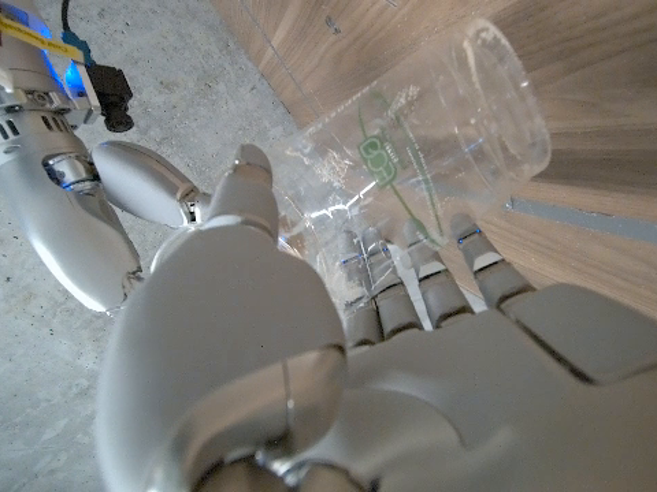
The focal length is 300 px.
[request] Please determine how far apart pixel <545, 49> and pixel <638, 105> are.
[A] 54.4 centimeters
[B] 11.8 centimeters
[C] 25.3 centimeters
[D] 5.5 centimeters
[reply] D
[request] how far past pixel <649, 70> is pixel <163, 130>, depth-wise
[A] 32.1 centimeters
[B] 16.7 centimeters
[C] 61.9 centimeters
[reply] C
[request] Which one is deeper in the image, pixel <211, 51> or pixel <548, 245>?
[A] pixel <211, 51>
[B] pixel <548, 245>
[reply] A
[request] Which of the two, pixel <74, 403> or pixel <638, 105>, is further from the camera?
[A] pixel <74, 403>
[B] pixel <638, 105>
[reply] A
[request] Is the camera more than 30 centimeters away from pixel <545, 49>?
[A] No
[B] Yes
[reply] A
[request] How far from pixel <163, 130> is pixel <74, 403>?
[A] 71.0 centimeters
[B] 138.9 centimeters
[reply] A
